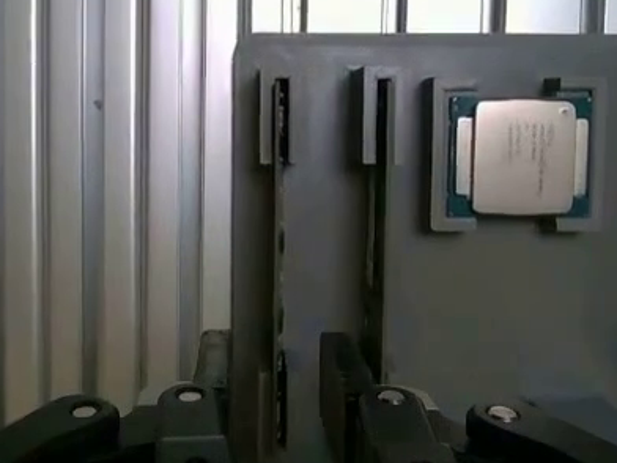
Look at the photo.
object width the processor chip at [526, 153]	4.0 cm
